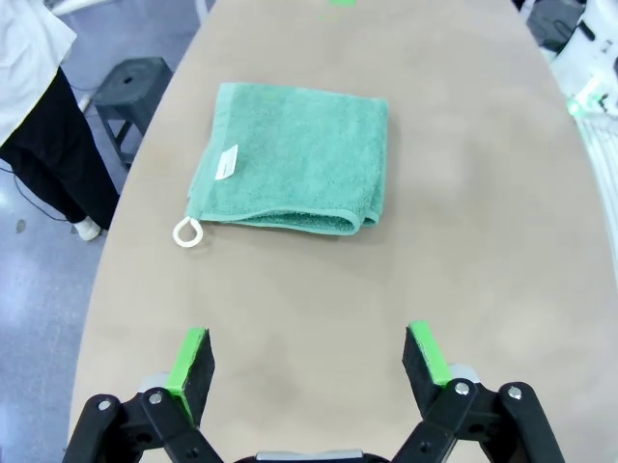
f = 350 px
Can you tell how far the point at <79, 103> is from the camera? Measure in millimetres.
1634
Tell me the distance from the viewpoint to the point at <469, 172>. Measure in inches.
14.2
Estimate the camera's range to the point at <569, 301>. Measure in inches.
11.7
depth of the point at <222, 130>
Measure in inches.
15.3
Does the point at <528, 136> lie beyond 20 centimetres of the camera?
Yes
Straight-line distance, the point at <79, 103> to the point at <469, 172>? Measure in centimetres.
210.3
